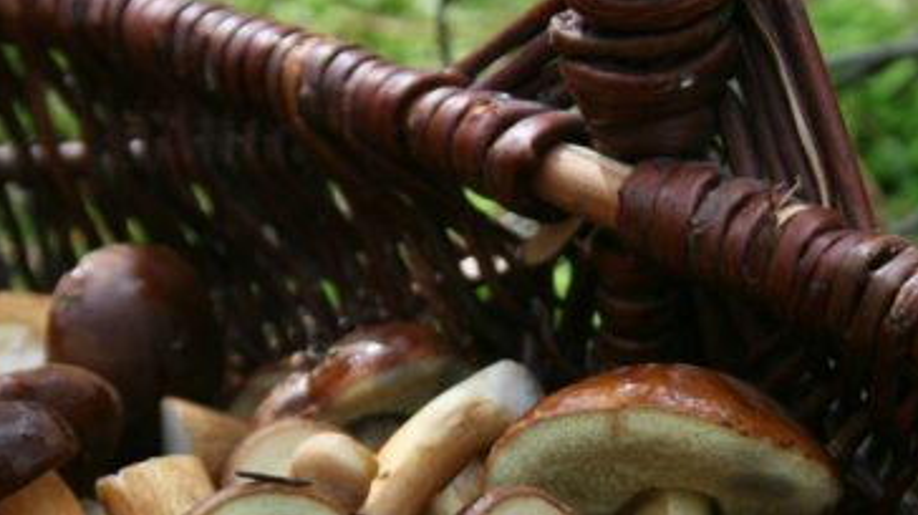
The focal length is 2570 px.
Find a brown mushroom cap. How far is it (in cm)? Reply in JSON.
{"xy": [672, 453], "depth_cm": 53.7}
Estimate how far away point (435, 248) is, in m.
0.64
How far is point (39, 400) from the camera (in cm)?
59.9
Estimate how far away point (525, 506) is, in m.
0.52
